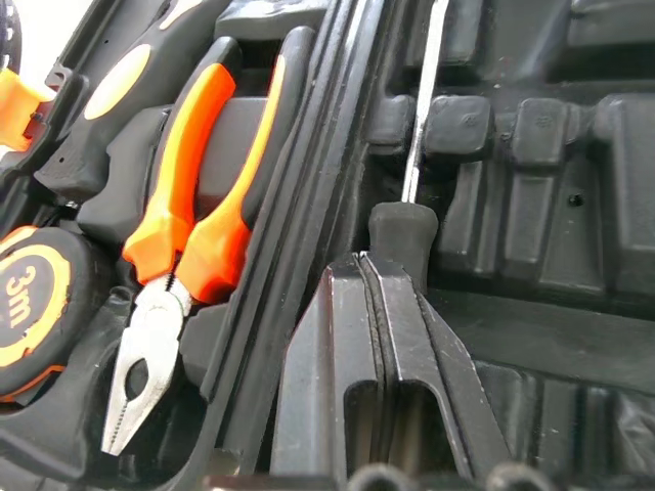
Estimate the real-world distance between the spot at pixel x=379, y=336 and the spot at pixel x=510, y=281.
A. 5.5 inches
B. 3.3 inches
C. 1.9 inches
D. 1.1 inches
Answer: C
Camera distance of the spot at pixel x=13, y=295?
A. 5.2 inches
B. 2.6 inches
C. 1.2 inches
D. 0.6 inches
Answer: A
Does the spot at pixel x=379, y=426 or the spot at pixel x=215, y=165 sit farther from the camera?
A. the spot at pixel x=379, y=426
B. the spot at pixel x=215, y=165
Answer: B
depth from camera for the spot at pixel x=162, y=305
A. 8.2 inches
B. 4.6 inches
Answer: B
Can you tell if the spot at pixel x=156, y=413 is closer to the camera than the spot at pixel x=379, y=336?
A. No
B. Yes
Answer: A
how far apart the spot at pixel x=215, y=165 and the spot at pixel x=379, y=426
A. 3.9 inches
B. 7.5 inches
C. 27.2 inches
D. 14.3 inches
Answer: A
